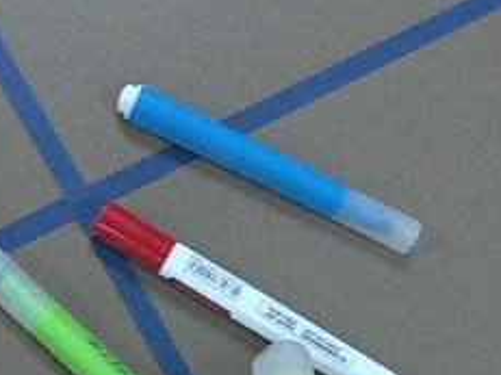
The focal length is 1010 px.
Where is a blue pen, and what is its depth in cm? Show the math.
Location: (157, 113)
Edges: (120, 94), (415, 242)
Span in the image = sqrt((415 - 120)^2 + (242 - 94)^2) = 330 px
True span: about 13.4 cm
Depth = focal length * true span / span in the image = 1010 * 13.4 / 330 = 41.0 cm
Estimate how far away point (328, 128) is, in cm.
42.8
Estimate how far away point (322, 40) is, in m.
0.432
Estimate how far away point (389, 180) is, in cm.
43.2
